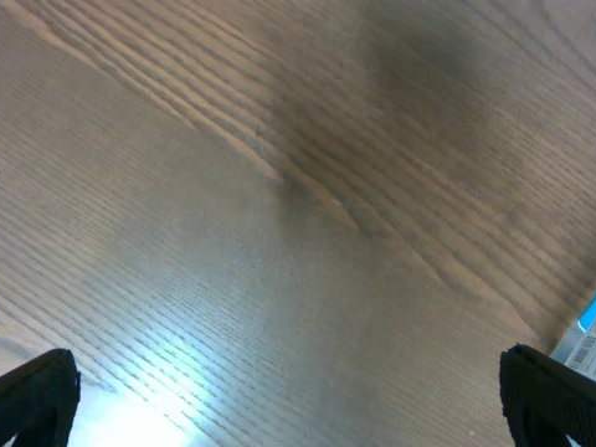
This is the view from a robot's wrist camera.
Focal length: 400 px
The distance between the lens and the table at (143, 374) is 10.9 inches.
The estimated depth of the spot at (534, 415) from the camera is 2.9 inches.
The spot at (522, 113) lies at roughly 12.4 inches from the camera.
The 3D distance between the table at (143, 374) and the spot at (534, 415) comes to 10.3 inches.
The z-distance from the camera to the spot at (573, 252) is 12.2 inches.
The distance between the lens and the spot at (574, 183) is 12.3 inches.
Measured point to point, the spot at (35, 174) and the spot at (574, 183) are 15.9 inches apart.
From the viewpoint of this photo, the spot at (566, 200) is 12.3 inches away.
